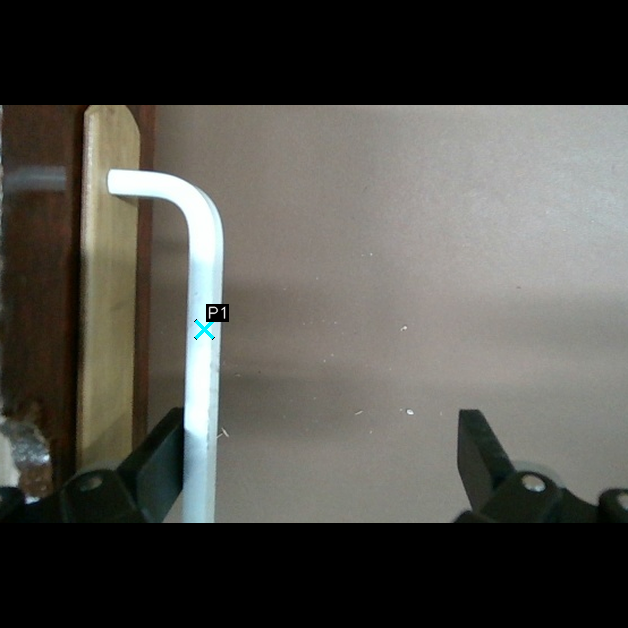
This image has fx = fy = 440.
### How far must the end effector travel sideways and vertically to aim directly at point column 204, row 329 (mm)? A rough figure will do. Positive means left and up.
+33, +47

